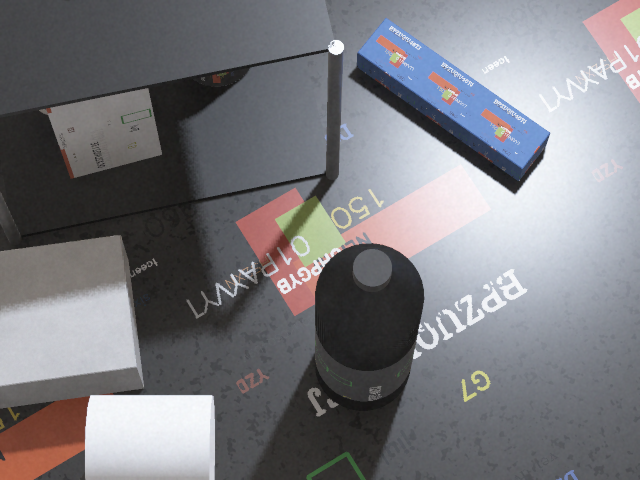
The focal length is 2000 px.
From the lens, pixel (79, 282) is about 1.8 meters away.
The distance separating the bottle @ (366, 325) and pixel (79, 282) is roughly 0.3 meters.
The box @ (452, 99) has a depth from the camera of 1.9 meters.
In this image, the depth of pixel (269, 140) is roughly 1.9 meters.
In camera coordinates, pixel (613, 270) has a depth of 1.9 meters.
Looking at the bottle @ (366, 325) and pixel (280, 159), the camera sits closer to the bottle @ (366, 325).
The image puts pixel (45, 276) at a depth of 1.8 meters.
